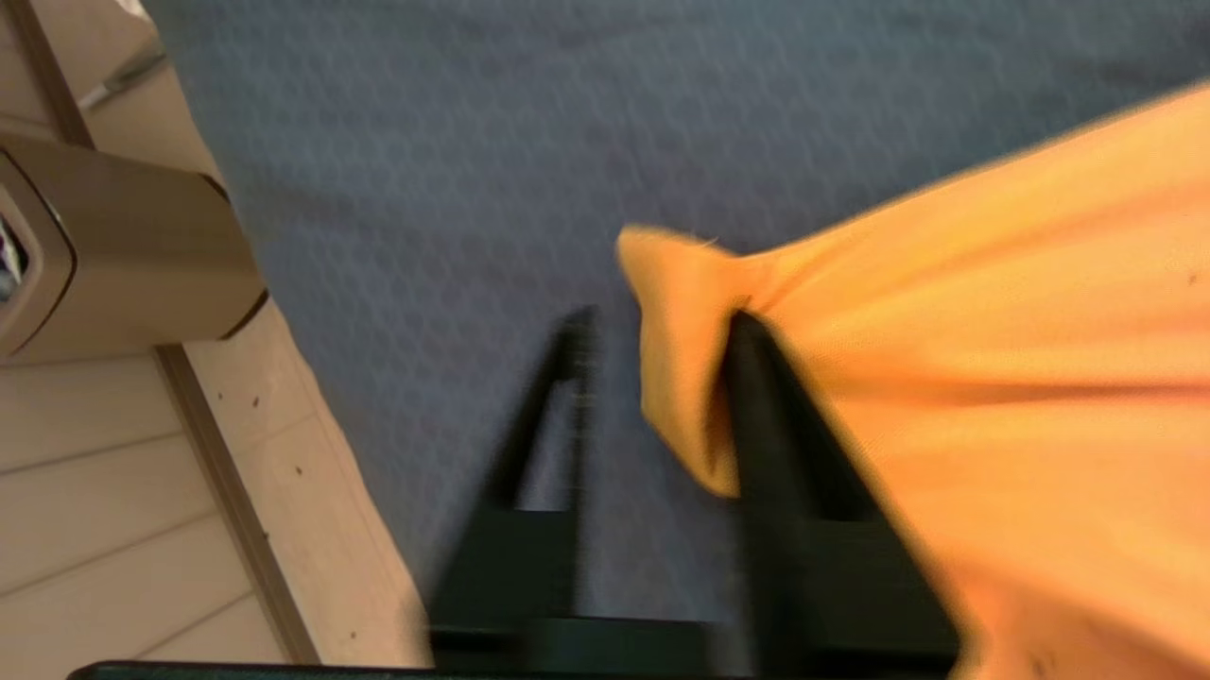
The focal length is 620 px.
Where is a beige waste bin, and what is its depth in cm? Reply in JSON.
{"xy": [140, 281], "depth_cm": 74.1}
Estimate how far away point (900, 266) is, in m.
0.125
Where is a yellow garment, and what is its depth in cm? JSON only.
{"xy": [985, 317], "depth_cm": 12.4}
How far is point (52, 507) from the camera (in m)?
0.754
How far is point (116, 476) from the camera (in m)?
0.834
